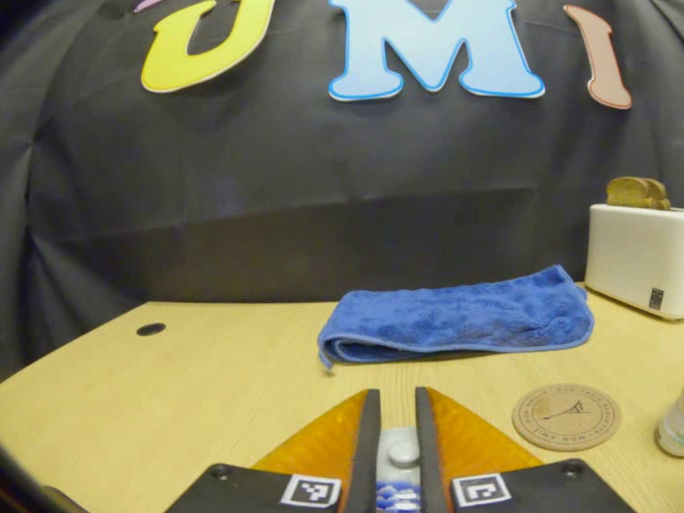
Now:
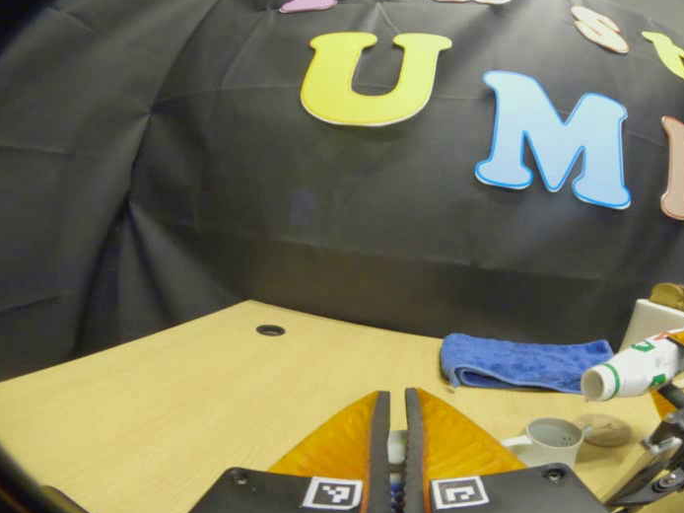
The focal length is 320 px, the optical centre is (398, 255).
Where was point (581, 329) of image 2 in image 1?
[524, 256]
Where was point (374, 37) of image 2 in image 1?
[213, 2]
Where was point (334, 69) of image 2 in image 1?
[173, 42]
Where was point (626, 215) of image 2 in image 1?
[544, 107]
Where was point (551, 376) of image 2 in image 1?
[476, 331]
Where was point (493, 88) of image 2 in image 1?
[341, 7]
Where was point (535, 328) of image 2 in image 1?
[462, 265]
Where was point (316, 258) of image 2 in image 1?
[185, 239]
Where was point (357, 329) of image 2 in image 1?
[246, 309]
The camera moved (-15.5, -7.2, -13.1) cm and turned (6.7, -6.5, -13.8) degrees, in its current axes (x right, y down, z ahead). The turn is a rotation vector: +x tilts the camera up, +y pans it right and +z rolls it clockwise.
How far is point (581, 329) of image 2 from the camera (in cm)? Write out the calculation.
Same point in image 1: (524, 256)
Lens distortion: too large to triangulate
Estimated depth ≈ 66.7 cm
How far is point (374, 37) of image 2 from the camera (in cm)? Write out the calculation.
Same point in image 1: (213, 2)
Lens distortion: too large to triangulate
Estimated depth ≈ 64.2 cm
